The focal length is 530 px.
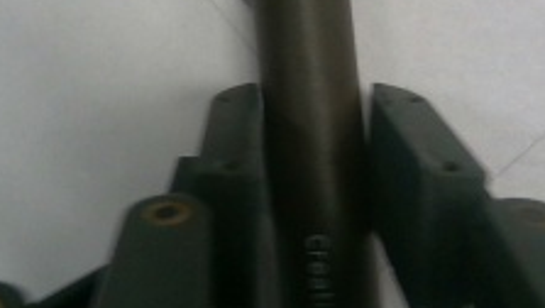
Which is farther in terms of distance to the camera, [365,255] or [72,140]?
[72,140]

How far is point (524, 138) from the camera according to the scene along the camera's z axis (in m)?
0.112

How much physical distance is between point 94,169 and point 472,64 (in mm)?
83

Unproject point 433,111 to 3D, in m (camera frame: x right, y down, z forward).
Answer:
(0.026, -0.007, 0.086)

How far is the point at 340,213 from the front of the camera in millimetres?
87

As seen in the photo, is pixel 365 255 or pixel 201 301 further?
pixel 365 255

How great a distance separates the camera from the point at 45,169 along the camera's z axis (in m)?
0.114

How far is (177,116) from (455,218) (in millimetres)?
63

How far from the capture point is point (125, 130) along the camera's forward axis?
0.113m

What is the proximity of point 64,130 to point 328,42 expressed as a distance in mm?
61

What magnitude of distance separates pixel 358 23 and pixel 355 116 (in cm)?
3.0

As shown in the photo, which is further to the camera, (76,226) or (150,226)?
(76,226)

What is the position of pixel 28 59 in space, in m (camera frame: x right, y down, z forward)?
(-0.053, -0.020, 0.112)

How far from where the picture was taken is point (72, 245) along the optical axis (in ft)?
0.376

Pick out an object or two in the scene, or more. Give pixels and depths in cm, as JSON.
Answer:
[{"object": "comb", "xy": [304, 57], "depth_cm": 8.6}]

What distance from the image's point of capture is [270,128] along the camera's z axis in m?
0.089

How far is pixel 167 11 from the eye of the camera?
11.1 centimetres

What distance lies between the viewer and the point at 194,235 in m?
0.065
